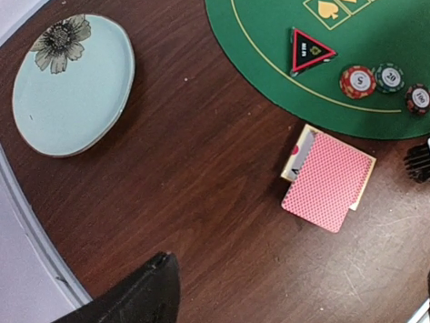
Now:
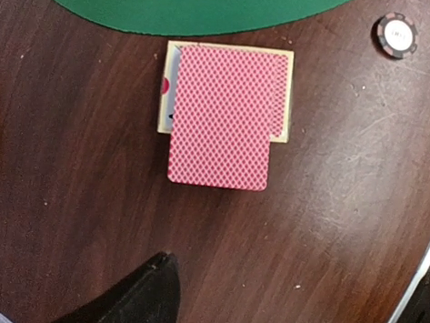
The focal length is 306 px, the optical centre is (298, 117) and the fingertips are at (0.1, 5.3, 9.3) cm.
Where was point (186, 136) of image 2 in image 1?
[303, 185]
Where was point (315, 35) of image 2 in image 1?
[389, 152]
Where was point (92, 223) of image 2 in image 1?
[196, 215]
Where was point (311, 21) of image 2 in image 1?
[389, 143]
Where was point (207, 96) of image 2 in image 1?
[322, 167]
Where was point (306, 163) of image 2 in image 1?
[359, 228]
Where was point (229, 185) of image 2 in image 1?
[317, 223]
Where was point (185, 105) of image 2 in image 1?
[309, 167]
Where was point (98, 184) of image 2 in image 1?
[216, 192]
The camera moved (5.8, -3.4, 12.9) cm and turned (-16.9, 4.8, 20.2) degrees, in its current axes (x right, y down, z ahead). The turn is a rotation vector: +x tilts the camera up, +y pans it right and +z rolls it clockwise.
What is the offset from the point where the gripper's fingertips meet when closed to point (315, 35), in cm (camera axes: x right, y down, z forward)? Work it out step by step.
Match in image 1: (389, 152)
Lens distortion: too large to triangulate
Depth: about 23.7 cm
Right of the camera: about 1.3 cm
Down from the camera: about -6.6 cm
From the fingertips = (right, down, depth) - fingertips = (1.3, -6.6, 23.7) - (0.1, 5.3, 9.3) = (1.2, -11.9, 14.4) cm
Would the fingertips close on that exact spot? no
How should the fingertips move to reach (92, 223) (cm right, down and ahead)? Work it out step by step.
Match in image 1: (196, 215)
Lens distortion: too large to triangulate
Depth: about 20.2 cm
Right of the camera: about -17.0 cm
Down from the camera: about 8.7 cm
From the fingertips = (right, down, depth) - fingertips = (-17.0, 8.7, 20.2) - (0.1, 5.3, 9.3) = (-17.1, 3.4, 10.9) cm
Would the fingertips close on that exact spot? no
